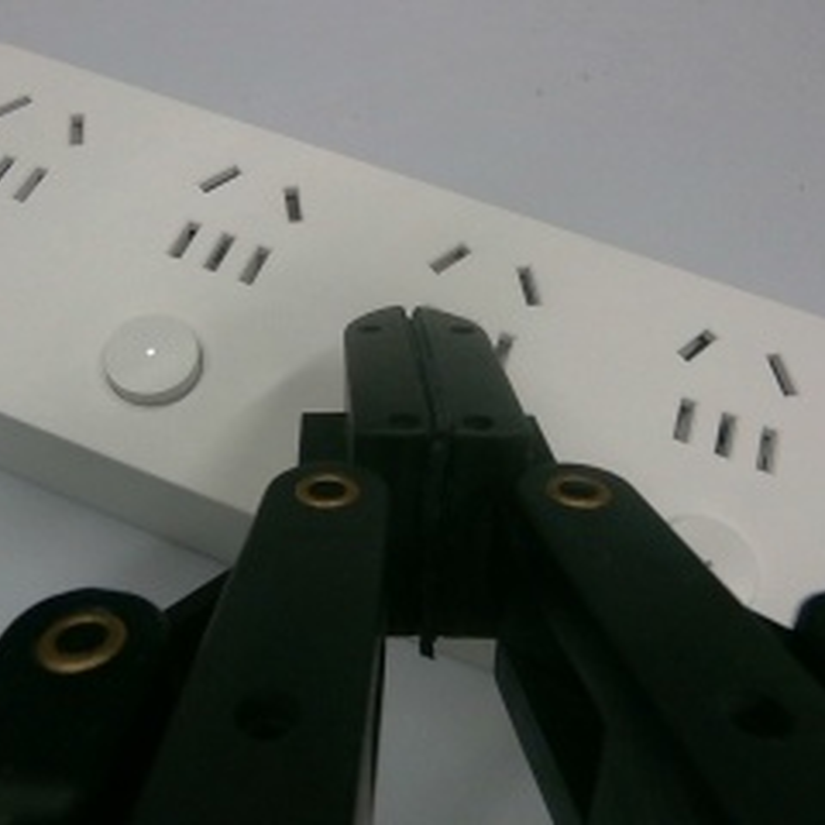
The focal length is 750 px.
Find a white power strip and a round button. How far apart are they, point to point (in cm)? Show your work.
White power strip: pixel (70, 266), depth: about 12.1 cm
Round button: pixel (152, 352), depth: about 11.3 cm
Gap across the image: about 2.1 cm
Depth gap = 12.1 - 11.3 = 0.8 cm
Distance = sqrt(gap across the image^2 + depth gap^2) = sqrt(2.1^2 + 0.8^2) = 2.2 cm
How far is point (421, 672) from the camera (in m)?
0.12
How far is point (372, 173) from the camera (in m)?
0.13
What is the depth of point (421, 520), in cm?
8.6
